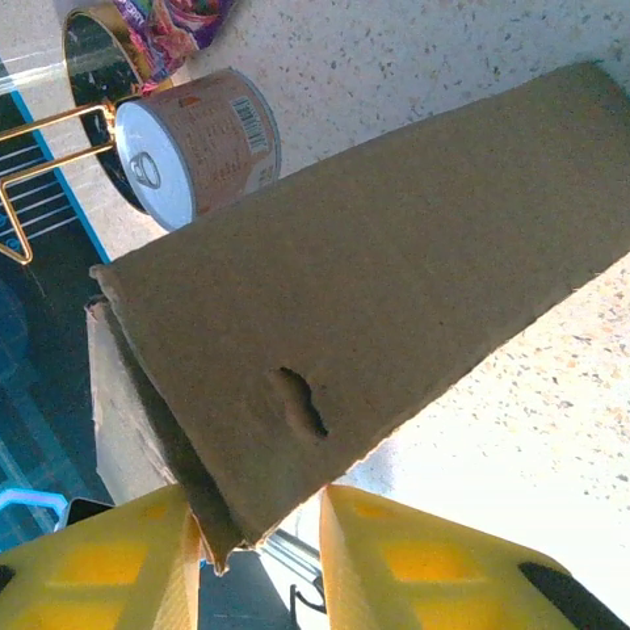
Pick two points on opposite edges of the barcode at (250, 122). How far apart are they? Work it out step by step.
Actual span ≈ 2.9 cm
Edges: (239, 97), (262, 150)
Span in the image = √((262 - 239)² + (150 - 97)²) = 58 px
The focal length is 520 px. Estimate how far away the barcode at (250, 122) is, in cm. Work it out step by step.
Distance = focal length · actual span / span in the image = 520 · 2.9 / 58 = 26.0 cm
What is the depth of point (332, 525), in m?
0.078
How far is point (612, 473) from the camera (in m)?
0.214
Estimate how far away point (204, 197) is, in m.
0.267
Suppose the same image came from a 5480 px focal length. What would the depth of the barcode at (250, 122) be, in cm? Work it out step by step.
Distance = focal length · actual span / span in the image = 5480 · 2.9 / 58 = 274.0 cm
